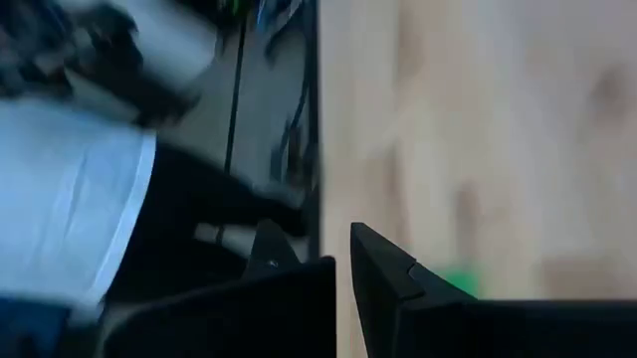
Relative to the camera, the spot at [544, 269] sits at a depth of 0.21 metres.
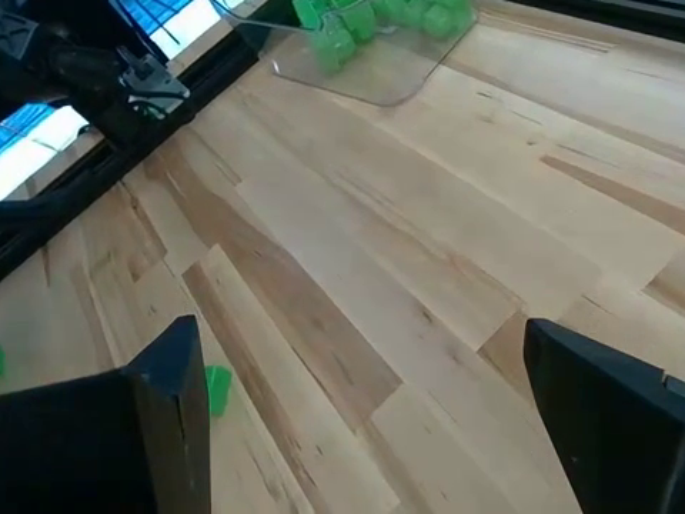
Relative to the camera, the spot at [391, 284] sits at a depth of 0.33 metres.
